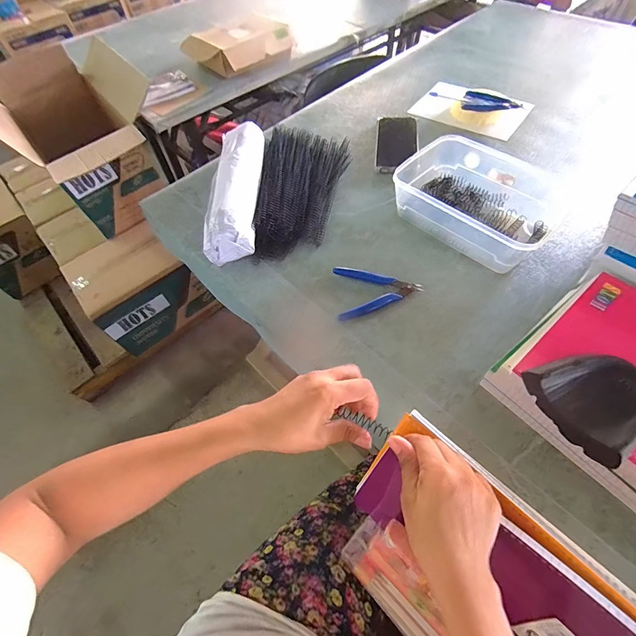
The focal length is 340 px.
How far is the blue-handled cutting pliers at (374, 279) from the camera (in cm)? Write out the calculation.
Edges: (332, 269), (422, 289)
Physical span across the view ≈ 12.9 cm
Span in the image = √((422 - 332)² + (289 - 269)²) = 92 px
Depth = focal length × physical span / span in the image = 340 × 12.9 / 92 = 47.7 cm
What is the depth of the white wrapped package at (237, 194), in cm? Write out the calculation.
Edges: (240, 124), (226, 263)
Physical span across the view ≈ 23.8 cm
Span in the image = √((240 - 226)² + (263 - 124)²) = 140 px
Depth = focal length × physical span / span in the image = 340 × 23.8 / 140 = 57.8 cm
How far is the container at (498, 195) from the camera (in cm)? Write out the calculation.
Edges: (409, 157), (549, 237)
Physical span across the view ≈ 25.0 cm
Span in the image = √((549 - 409)² + (237 - 157)²) = 161 px
Depth = focal length × physical span / span in the image = 340 × 25.0 / 161 = 52.8 cm
